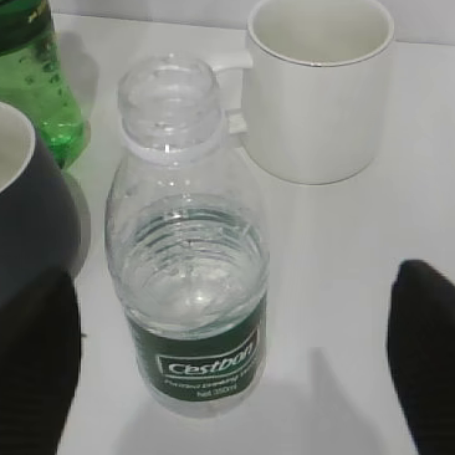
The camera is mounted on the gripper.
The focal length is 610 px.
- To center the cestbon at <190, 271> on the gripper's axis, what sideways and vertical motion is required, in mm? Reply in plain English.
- Aligning the claw with the cestbon at <190, 271> in the tool frame takes 13 millimeters left and 29 millimeters down.
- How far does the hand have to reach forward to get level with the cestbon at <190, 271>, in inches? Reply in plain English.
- Depth-wise, along the approach, the cestbon at <190, 271> lies in front of the fingers by 2.4 inches.
